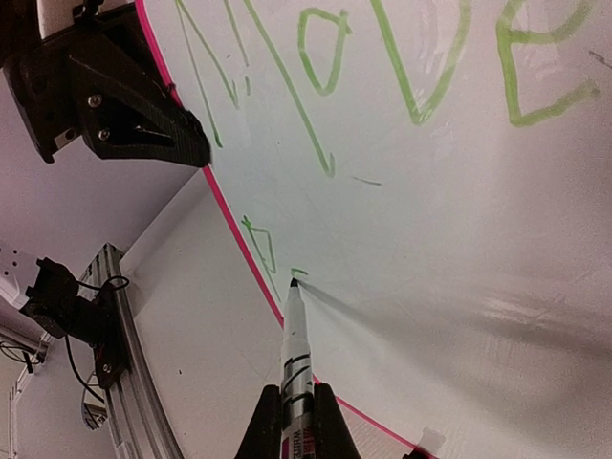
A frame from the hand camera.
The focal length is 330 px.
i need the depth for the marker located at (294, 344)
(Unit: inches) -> 4.1 in
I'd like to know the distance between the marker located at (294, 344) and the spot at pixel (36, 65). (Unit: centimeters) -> 15.5 cm
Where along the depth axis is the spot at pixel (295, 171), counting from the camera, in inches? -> 3.6 in
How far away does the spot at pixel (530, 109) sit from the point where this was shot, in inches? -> 1.5 in
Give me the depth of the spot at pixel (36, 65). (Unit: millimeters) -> 98 mm
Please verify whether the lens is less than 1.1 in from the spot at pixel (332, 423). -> No
